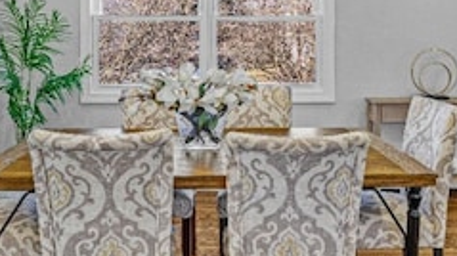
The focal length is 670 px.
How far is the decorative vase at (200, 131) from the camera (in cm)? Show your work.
Opposite edges: (176, 127), (224, 127)
Physical size: about 21.4 cm
Size in the image = 224 - 176 = 48 px
Distance = focal length * physical size / size in the image = 670 * 21.4 / 48 = 298.7 cm
